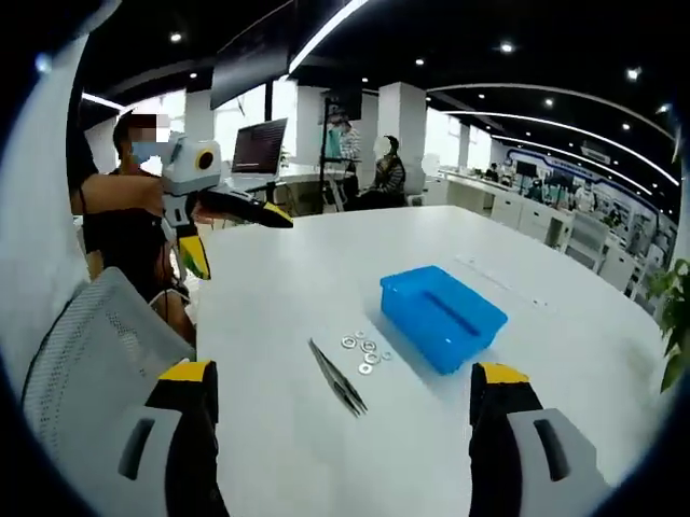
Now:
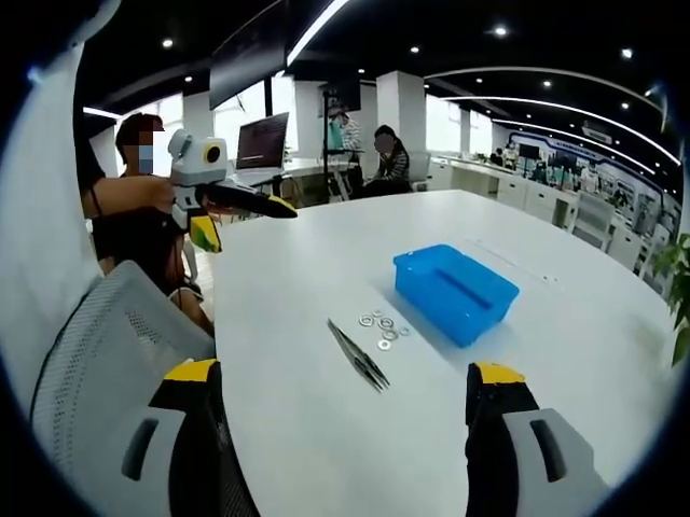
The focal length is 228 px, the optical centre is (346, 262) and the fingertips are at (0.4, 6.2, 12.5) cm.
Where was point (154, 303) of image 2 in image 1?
[137, 311]
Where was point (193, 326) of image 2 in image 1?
[174, 335]
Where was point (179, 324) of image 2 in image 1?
[161, 332]
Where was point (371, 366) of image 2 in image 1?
[350, 390]
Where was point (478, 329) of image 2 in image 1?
[462, 355]
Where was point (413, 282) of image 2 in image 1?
[400, 304]
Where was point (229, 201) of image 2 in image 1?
[222, 207]
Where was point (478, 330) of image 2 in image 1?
[462, 357]
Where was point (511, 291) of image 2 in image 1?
[499, 318]
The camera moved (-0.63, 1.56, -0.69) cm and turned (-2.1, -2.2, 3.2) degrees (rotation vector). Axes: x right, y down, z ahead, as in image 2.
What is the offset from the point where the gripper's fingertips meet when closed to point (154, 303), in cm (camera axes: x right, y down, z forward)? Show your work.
Same point in image 1: (137, 311)
Lens distortion: too large to triangulate
Depth ≈ 19.0 cm
Right of the camera ≈ -22.1 cm
Down from the camera ≈ 4.7 cm
From the fingertips = (right, down, depth) - fingertips = (-22.1, 4.7, 19.0) - (0.4, 6.2, 12.5) = (-22.5, -1.5, 6.5) cm
Between the fingers? no
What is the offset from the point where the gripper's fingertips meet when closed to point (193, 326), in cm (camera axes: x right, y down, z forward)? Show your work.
Same point in image 1: (174, 335)
Lens distortion: too large to triangulate
Depth ≈ 24.0 cm
Right of the camera ≈ -19.9 cm
Down from the camera ≈ 8.4 cm
From the fingertips = (right, down, depth) - fingertips = (-19.9, 8.4, 24.0) - (0.4, 6.2, 12.5) = (-20.3, 2.2, 11.5) cm
Between the fingers? no
